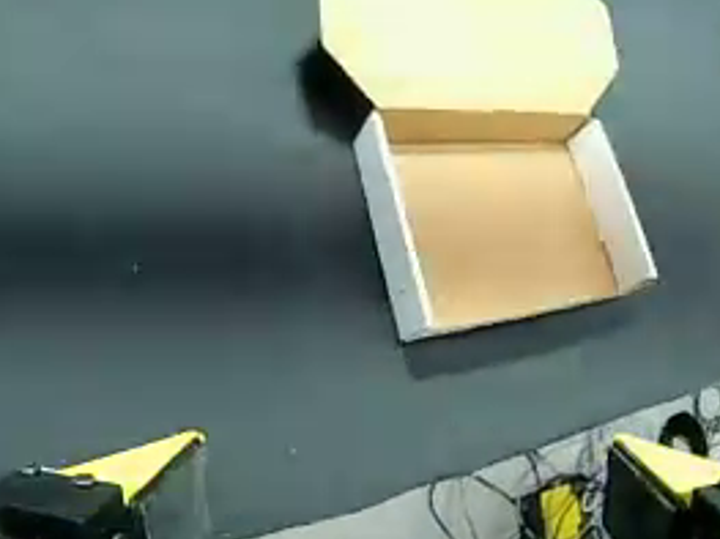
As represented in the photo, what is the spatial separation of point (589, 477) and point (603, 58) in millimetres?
1083

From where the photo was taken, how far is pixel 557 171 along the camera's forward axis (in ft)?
1.441

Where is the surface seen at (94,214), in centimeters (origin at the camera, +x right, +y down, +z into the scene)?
(-15.7, -3.0, 31.5)

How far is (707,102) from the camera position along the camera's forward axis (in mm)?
569

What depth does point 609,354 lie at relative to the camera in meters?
0.407

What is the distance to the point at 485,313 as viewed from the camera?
378mm

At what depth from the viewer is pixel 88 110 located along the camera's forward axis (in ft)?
1.087

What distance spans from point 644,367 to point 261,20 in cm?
40.0

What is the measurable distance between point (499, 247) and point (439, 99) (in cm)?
11.1

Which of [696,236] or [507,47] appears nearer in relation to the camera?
[507,47]

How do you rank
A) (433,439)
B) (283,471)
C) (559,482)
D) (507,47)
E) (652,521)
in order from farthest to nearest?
(559,482)
(507,47)
(433,439)
(283,471)
(652,521)

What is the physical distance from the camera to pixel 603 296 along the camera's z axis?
40.2 centimetres

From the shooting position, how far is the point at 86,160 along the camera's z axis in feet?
1.056

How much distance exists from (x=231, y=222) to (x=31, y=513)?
0.940 ft

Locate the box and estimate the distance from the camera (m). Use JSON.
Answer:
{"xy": [507, 222], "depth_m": 0.407}

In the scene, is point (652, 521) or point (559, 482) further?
point (559, 482)

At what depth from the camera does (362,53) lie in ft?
1.129

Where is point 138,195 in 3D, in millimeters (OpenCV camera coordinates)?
(-134, -43, 328)
